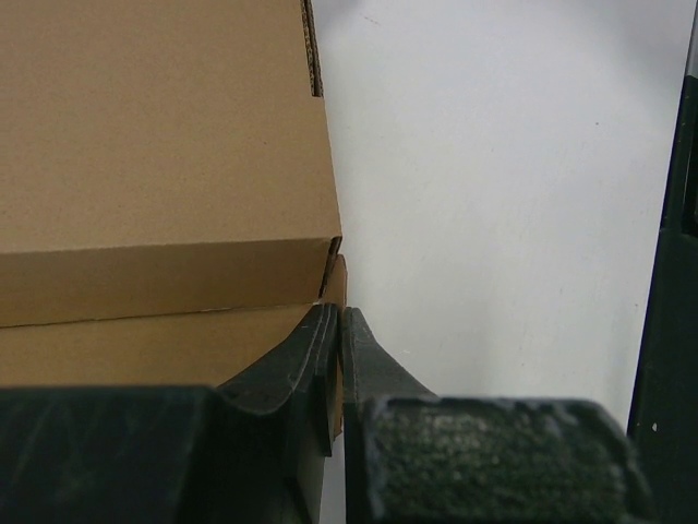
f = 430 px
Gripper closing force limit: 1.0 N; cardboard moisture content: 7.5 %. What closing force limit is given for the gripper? 1.0 N
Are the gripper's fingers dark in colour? Yes, they're dark.
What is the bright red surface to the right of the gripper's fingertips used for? The surface there isn't red but white or pale grey, and its use can't be told from the photo.
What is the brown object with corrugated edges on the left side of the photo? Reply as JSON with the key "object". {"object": "cardboard box"}
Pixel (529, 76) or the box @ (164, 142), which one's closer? The box @ (164, 142) is nearer the lens.
